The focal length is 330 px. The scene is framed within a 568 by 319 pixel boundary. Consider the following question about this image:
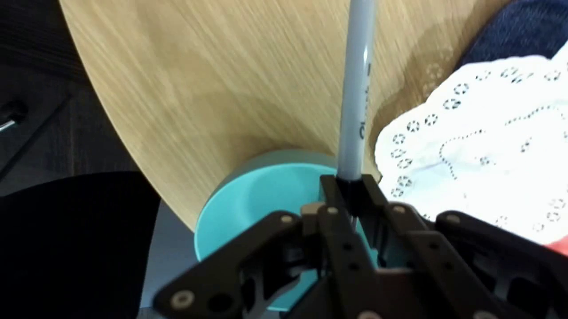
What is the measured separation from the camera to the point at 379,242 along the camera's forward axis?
132 millimetres

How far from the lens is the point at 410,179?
11.90 inches

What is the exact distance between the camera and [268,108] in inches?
10.65

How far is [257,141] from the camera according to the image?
28.5cm

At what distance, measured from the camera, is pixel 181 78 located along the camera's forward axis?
0.845 ft

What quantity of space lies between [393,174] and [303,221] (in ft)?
0.642

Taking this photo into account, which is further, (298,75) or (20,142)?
(20,142)

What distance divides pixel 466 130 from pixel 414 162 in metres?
0.049

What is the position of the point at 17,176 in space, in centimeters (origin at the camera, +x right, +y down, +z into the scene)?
(-97.6, 5.7, 117.9)

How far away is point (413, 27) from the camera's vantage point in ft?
0.791

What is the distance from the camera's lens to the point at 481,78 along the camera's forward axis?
0.248m

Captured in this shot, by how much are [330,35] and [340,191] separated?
0.143 m

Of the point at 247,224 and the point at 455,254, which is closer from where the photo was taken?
the point at 455,254

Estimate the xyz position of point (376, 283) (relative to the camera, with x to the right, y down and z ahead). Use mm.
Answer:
(22, 30, 80)

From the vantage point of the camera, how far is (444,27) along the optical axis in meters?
0.242

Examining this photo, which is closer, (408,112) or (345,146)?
(345,146)

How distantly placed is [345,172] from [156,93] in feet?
0.595

